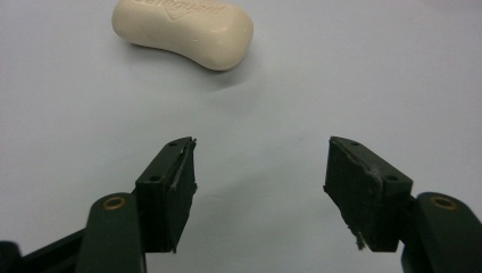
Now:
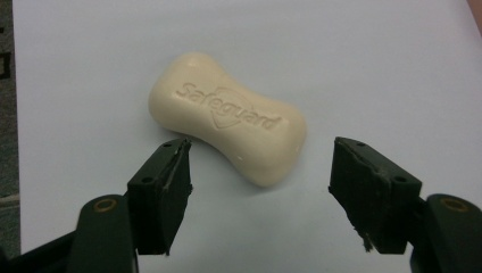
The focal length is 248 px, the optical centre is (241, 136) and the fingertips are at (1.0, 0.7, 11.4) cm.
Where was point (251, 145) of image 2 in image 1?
[203, 25]
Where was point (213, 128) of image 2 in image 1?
[168, 21]
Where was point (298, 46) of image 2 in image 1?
out of view
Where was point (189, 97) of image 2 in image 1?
[145, 1]
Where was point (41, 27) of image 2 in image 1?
out of view
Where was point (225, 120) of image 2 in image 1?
[178, 12]
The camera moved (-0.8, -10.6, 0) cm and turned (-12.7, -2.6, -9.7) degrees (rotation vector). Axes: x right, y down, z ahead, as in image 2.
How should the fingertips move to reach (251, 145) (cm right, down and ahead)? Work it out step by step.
Match in image 1: (203, 25)
Lens distortion: small
With the camera's turn undone = (203, 25) rotated by (12.7, 2.6, 9.7) degrees = (237, -53)
Disparity in y = -53 − 145 = -198 px
Pixels from centre = -53 − 136 = -189 px
Depth = (focal length × move down − pixels from centre × move ahead) ÷ disparity = (248 × (-10.6) − (-189) × 0) ÷ (-198) = (-2628.8 − 0) ÷ (-198) = -2628.8 ÷ (-198) = 13.3 cm
Right of the camera = (x − centre x) × depth ÷ focal length = (251 − 241) × 13.3 ÷ 248 = 0.5 cm
Down from the camera = (y − centre y) × depth ÷ focal length = (145 − 136) × 13.3 ÷ 248 = 0.5 cm
Offset = (right, down, depth) − fingertips = (0.5, 0.5, 13.3) − (1.0, 0.7, 11.4) = (-0.5, -0.2, 1.9) cm
If I closed now, would that point be between the fingertips? no
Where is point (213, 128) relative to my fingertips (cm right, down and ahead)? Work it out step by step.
Match in image 1: (168, 21)
Lens distortion: small
With the camera's turn undone = (168, 21) rotated by (12.7, 2.6, 9.7) degrees = (198, -65)
Disparity in y = -65 − 128 = -193 px
Pixels from centre = -65 − 136 = -201 px
Depth = (focal length × move down − pixels from centre × move ahead) ÷ disparity = (248 × (-10.6) − (-201) × 0) ÷ (-193) = (-2628.8 − 0) ÷ (-193) = -2628.8 ÷ (-193) = 13.6 cm
Right of the camera = (x − centre x) × depth ÷ focal length = (213 − 241) × 13.6 ÷ 248 = -1.5 cm
Down from the camera = (y − centre y) × depth ÷ focal length = (128 − 136) × 13.6 ÷ 248 = -0.4 cm
Offset = (right, down, depth) − fingertips = (-1.5, -0.4, 13.6) − (1.0, 0.7, 11.4) = (-2.5, -1.1, 2.2) cm
If I closed now, would that point be between the fingertips? no
